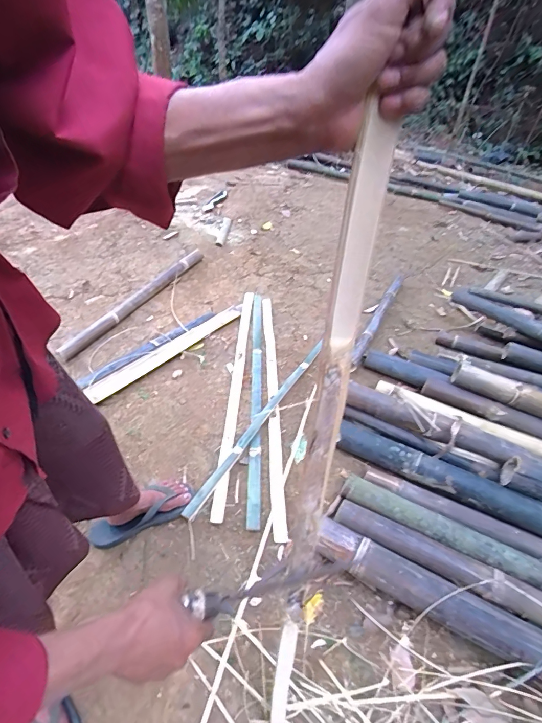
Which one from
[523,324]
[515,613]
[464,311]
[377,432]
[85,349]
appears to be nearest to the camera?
[515,613]

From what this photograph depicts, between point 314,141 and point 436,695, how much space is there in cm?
100.9

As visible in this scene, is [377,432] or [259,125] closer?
[259,125]

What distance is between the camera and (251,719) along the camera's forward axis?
735 millimetres

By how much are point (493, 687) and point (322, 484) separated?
27.39 inches

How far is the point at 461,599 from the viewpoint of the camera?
830mm

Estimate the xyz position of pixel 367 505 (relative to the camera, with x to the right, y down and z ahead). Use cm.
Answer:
(25.5, 37.9, 101.3)

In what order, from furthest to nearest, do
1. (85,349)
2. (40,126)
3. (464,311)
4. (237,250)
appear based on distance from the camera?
1. (237,250)
2. (464,311)
3. (85,349)
4. (40,126)

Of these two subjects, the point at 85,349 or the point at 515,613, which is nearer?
the point at 515,613

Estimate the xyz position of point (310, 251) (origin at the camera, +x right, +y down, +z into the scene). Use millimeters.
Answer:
(214, -592, 2076)

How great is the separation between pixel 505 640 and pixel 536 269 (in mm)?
2093

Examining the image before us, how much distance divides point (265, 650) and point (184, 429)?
63.3 centimetres

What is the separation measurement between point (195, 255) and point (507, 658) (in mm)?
1809

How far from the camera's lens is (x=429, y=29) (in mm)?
234

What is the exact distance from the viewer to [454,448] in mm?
1096

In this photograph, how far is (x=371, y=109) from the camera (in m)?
0.263

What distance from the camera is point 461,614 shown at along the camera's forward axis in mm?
810

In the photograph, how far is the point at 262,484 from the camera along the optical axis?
3.600 feet

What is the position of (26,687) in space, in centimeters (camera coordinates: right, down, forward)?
(-16.7, 22.3, 26.3)

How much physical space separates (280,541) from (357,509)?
0.217 m

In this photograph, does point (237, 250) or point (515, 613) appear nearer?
point (515, 613)

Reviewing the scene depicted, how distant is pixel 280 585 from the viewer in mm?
915

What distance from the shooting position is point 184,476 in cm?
112.7
